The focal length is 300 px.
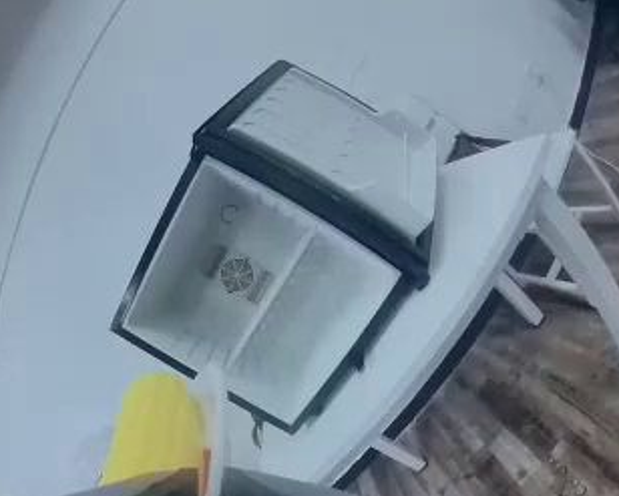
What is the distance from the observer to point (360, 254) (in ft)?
1.950

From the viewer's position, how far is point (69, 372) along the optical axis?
1084 mm

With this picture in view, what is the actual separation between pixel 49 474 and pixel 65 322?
1.075 m

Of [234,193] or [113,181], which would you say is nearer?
[234,193]

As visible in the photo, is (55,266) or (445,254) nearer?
(445,254)

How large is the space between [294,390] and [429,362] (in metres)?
0.318

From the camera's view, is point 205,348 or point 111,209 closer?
point 205,348

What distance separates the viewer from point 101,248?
1128mm

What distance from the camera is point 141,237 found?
116.1cm

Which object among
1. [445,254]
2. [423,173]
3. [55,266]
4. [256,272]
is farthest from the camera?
[55,266]

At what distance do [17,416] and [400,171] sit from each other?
212.9 cm

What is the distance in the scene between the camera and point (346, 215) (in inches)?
21.22

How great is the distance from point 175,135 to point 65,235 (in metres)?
0.677

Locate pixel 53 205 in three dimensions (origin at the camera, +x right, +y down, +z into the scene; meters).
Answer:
(-1.127, -0.258, 1.084)

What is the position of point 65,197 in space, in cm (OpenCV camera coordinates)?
(-105.7, -28.6, 109.5)

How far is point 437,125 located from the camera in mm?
1299

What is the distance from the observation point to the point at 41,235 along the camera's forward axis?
1071 millimetres

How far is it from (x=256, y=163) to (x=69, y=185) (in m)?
1.134

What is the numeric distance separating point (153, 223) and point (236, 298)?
0.664 meters

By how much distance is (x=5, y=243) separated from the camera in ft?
3.368

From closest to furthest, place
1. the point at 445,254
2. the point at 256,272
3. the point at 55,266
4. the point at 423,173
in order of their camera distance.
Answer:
the point at 445,254, the point at 423,173, the point at 256,272, the point at 55,266

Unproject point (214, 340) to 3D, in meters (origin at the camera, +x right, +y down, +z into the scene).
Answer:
(-0.235, 0.231, 0.716)

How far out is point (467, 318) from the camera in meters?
0.491
